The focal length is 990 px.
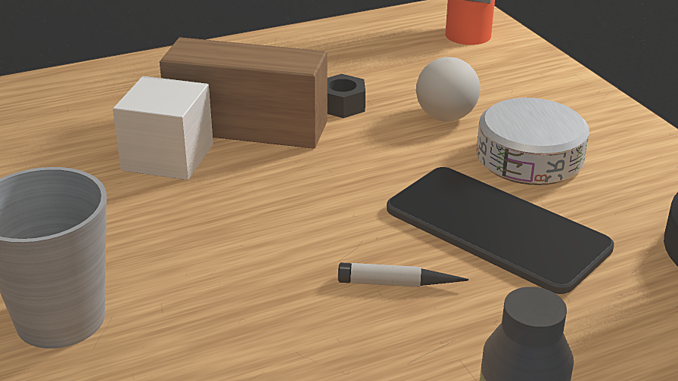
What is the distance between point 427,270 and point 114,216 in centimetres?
23.5

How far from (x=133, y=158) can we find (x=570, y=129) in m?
0.338

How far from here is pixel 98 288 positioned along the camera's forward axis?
0.601 metres

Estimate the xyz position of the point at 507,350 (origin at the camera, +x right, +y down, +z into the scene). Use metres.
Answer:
(0.082, 0.078, 0.481)

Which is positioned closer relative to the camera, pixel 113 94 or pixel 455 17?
pixel 113 94

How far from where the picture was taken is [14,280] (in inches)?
22.36

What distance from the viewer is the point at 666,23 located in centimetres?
278.2

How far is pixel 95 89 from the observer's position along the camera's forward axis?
89.0 cm

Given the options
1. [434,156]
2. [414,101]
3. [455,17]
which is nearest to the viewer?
[434,156]

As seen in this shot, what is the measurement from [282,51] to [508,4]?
2.199 m

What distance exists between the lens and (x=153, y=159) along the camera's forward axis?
76.1cm

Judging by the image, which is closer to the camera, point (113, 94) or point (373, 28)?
point (113, 94)

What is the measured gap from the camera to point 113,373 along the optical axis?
23.12 inches

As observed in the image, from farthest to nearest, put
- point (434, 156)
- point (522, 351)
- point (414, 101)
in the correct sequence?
point (414, 101) > point (434, 156) > point (522, 351)

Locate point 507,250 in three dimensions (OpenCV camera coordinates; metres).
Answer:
(0.115, 0.041, 0.677)

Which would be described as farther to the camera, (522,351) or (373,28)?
(373,28)

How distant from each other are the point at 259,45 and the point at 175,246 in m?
0.202

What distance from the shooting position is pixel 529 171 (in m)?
0.751

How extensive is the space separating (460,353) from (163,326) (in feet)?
0.608

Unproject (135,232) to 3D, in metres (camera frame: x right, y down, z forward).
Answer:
(-0.145, 0.030, 0.707)

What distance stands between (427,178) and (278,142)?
0.132 metres

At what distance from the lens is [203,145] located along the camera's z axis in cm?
78.8

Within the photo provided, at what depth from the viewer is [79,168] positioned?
779 millimetres
